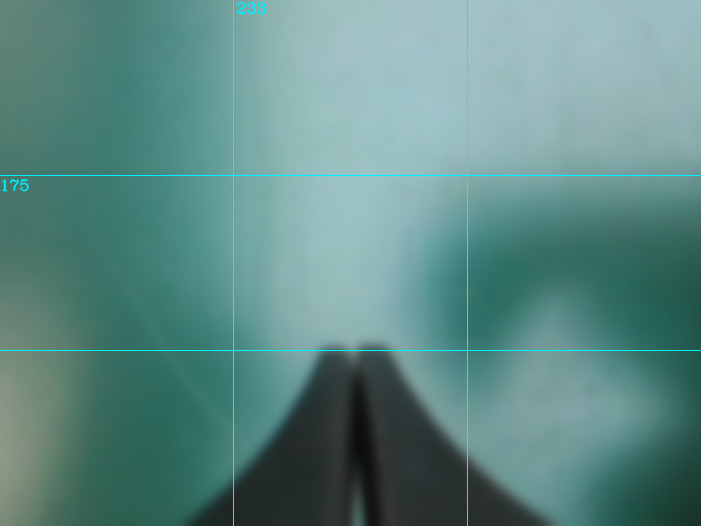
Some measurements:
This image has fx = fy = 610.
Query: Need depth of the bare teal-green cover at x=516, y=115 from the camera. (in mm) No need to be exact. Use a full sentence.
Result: The photo places the bare teal-green cover at x=516, y=115 at a depth of 308 millimetres.
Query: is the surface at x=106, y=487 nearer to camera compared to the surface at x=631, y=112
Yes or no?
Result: Yes
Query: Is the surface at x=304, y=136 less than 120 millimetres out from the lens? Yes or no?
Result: No
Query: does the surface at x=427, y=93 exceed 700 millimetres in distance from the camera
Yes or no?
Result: No
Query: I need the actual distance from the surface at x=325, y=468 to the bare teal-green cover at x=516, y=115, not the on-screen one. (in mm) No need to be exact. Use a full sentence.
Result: The segment joining the surface at x=325, y=468 and the bare teal-green cover at x=516, y=115 has a length of 265 millimetres.
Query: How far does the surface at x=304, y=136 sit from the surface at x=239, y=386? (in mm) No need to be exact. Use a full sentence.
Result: As the crow flies, the surface at x=239, y=386 to the surface at x=304, y=136 is 116 millimetres.
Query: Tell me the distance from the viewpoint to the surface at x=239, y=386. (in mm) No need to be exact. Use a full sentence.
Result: The estimated depth of the surface at x=239, y=386 from the camera is 265 millimetres.
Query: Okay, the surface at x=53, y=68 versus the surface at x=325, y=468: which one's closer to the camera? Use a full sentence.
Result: Comparing how far the surface at x=53, y=68 and the surface at x=325, y=468 are from the camera, the nearer is the surface at x=325, y=468.
